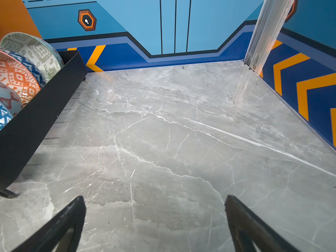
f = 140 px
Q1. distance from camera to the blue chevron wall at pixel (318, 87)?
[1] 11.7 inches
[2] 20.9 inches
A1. 1

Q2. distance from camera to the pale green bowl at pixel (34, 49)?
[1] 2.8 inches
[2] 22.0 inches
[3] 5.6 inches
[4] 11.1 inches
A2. 4

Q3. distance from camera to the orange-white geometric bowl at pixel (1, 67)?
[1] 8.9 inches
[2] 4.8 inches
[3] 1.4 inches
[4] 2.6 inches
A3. 1

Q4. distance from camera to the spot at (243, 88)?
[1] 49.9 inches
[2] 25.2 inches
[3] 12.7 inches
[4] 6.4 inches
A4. 3

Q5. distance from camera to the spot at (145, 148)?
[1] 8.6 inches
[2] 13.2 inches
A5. 1

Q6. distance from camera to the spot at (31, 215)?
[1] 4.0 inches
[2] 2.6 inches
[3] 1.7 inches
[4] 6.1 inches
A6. 4

